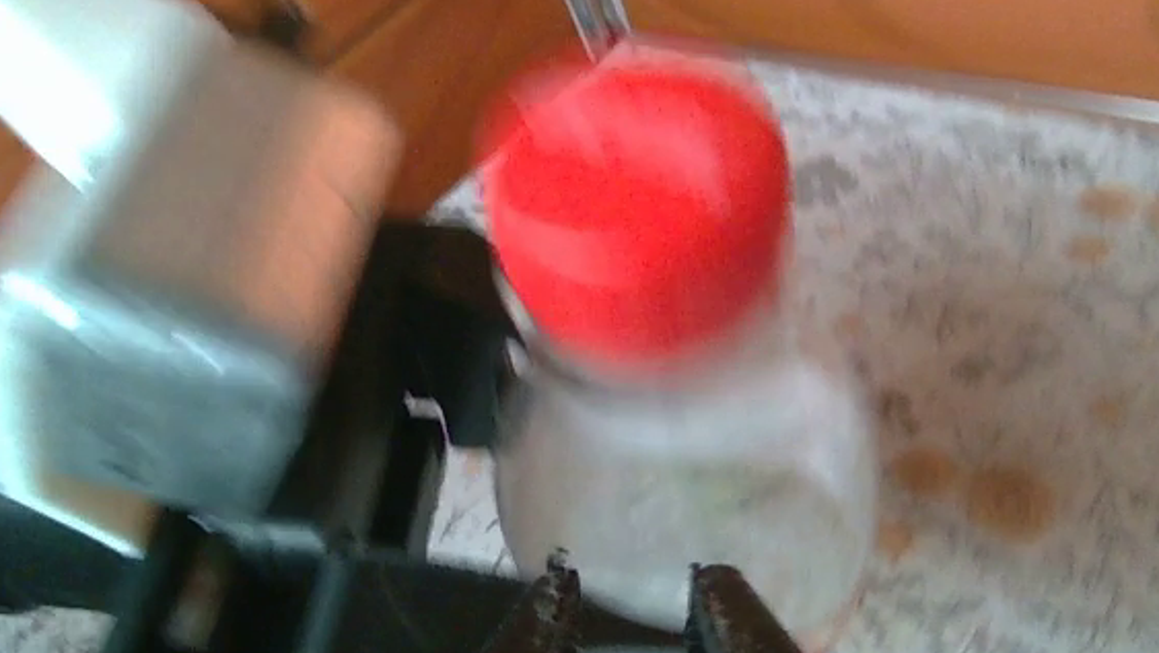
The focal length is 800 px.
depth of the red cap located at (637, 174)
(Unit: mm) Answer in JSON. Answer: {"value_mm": 70}
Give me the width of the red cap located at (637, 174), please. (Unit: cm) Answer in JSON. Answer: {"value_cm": 2.7}
